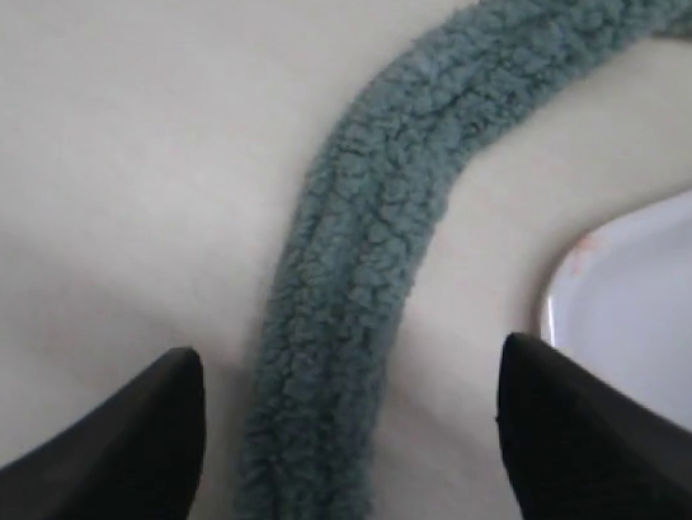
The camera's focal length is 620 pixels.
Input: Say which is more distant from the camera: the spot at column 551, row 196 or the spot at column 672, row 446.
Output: The spot at column 551, row 196.
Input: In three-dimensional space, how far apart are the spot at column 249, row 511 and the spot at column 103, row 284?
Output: Approximately 6.4 centimetres.
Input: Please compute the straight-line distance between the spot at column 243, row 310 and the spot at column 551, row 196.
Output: Approximately 8.7 centimetres.
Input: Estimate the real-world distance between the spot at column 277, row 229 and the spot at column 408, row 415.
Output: Approximately 5.7 centimetres.
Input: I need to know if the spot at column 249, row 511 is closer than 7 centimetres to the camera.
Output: No.
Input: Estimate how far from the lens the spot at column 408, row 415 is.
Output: Approximately 15.9 centimetres.
